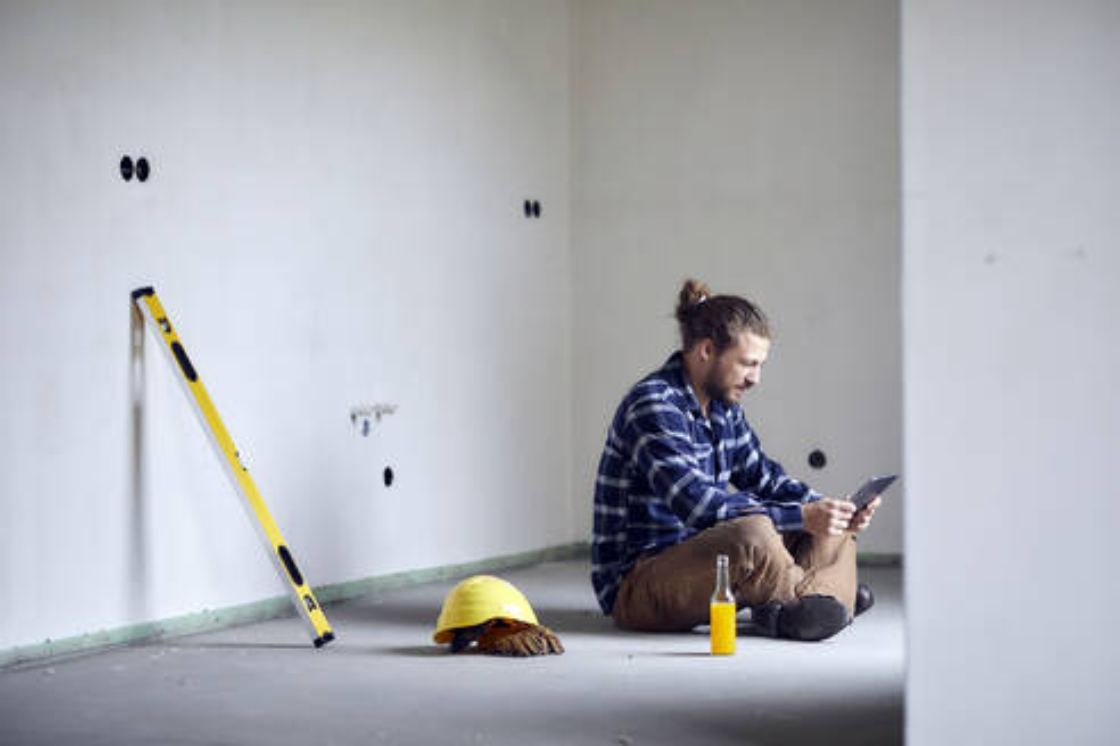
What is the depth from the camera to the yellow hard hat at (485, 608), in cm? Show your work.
Opposite edges: (432, 637), (537, 615)
Real size parallel to the image plane ≈ 28.9 cm
Apparent size = √((537 - 432)² + (637 - 615)²) = 107 px
Focal length ≈ 1590 px
Distance = focal length · real size / apparent size = 1590 · 28.9 / 107 = 429.4 cm
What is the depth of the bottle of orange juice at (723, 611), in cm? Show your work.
Opposite edges: (723, 554), (723, 655)
Real size parallel to the image plane ≈ 26.7 cm
Apparent size = 655 - 554 = 101 px
Distance = focal length · real size / apparent size = 1590 · 26.7 / 101 = 420.3 cm
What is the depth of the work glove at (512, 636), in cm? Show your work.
Opposite edges: (451, 635), (562, 643)
Real size parallel to the image plane ≈ 29.9 cm
Apparent size = √((562 - 451)² + (643 - 635)²) = 111 px
Distance = focal length · real size / apparent size = 1590 · 29.9 / 111 = 428.3 cm
